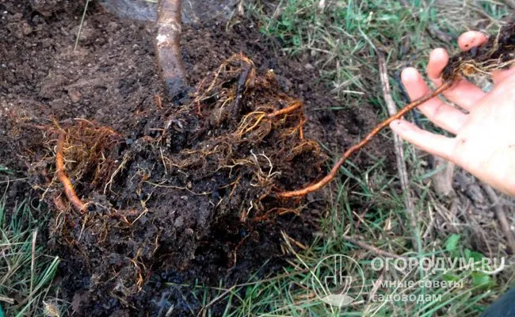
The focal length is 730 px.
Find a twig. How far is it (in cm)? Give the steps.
Pixel: (398, 150)
Edges: (379, 52), (417, 249)
Size in pixels = √((417 - 379)² + (249 - 52)²) = 201 px
Physical size ≈ 21.4 cm
Depth = focal length · physical size / size in pixels = 730 · 21.4 / 201 = 77.7 cm
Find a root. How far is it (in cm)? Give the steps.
Pixel: (361, 145)
Edges: (279, 197), (452, 82)
Size in pixels = √((452 - 279)² + (197 - 82)²) = 208 px
Physical size ≈ 19.6 cm
Depth = focal length · physical size / size in pixels = 730 · 19.6 / 208 = 68.8 cm
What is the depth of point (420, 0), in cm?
86.7
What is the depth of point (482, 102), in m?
0.684
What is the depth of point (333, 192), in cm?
76.3
